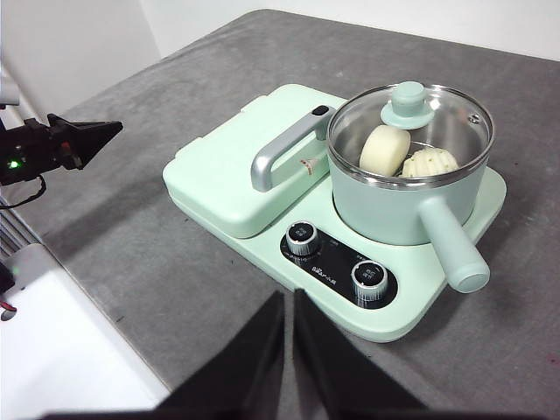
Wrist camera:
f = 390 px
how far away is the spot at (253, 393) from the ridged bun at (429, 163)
35.3 cm
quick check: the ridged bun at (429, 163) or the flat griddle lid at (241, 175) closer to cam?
The ridged bun
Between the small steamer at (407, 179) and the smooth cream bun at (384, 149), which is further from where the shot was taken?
The smooth cream bun
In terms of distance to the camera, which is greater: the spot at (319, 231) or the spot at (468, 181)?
The spot at (319, 231)
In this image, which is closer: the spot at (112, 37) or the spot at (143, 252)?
The spot at (143, 252)
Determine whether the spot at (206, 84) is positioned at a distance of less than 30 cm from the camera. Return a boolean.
False
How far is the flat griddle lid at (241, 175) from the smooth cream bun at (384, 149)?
16.4 cm
